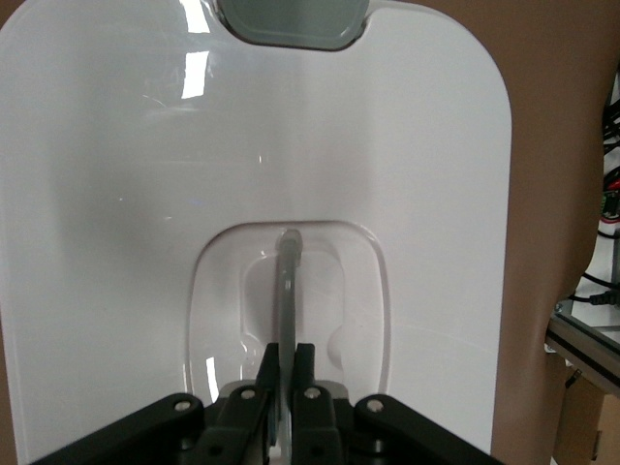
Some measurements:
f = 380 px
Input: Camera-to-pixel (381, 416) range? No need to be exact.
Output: 105mm
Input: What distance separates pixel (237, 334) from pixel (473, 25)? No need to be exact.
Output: 429mm
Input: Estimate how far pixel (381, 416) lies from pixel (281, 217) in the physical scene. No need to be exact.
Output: 108mm
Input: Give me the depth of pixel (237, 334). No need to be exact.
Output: 188mm
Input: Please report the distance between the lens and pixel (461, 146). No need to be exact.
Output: 187mm
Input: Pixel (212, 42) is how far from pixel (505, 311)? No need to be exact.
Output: 492mm
